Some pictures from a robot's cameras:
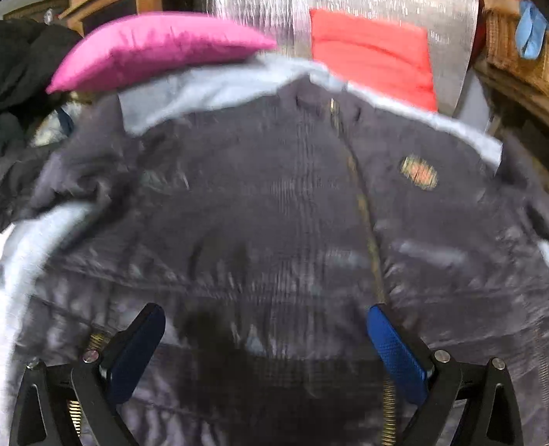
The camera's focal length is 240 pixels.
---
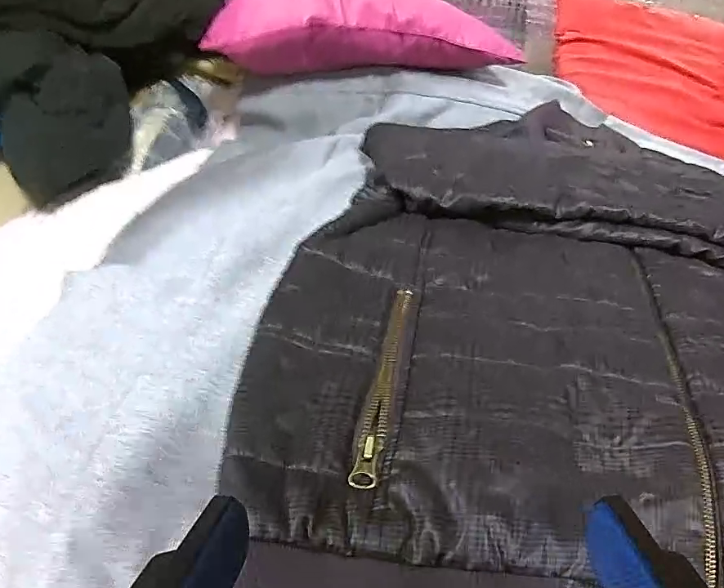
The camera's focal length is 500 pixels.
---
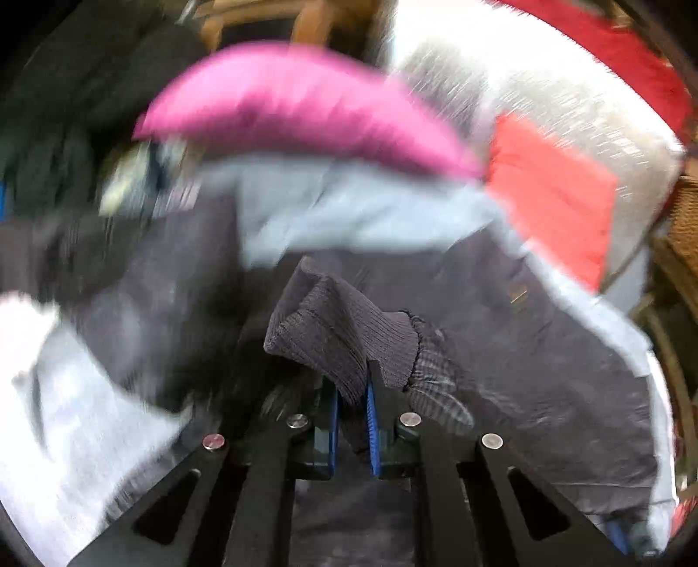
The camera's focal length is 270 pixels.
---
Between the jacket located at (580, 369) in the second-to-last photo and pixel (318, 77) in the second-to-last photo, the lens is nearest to the jacket located at (580, 369) in the second-to-last photo.
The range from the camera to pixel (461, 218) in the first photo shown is 6.6 inches.
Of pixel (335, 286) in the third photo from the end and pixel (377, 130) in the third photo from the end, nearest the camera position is pixel (335, 286) in the third photo from the end.
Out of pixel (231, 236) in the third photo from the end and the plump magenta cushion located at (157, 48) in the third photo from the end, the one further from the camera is the plump magenta cushion located at (157, 48) in the third photo from the end.
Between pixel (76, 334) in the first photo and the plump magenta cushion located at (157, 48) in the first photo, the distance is 15.4 inches.
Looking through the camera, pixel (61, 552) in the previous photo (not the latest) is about 7.4 inches away.
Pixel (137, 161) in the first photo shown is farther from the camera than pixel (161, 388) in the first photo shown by 4.5 inches.
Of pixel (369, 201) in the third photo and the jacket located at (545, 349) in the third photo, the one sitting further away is pixel (369, 201) in the third photo.
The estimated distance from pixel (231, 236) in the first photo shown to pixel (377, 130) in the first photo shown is 9.8 inches.
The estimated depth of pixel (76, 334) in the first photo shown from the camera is 3.7 inches.
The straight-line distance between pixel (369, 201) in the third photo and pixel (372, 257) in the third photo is 3.2 inches.
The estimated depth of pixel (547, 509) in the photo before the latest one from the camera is 7.1 inches.
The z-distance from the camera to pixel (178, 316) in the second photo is 12.6 inches.
